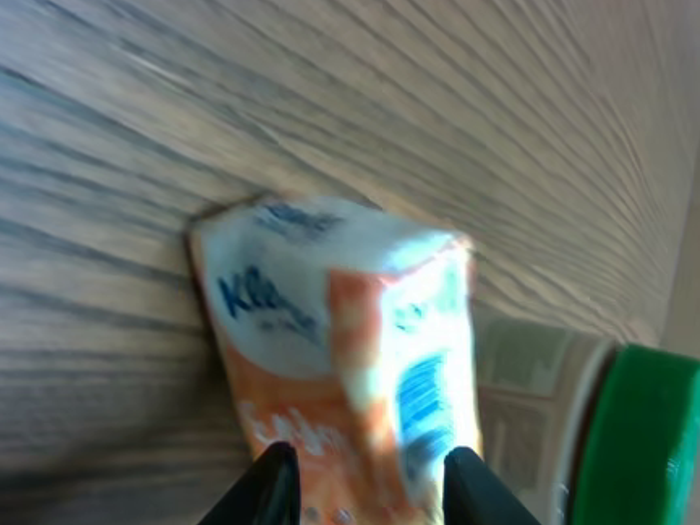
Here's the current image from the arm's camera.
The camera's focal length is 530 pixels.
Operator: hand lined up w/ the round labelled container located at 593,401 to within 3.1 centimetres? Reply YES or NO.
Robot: NO
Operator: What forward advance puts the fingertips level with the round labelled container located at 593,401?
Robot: 3.9 centimetres
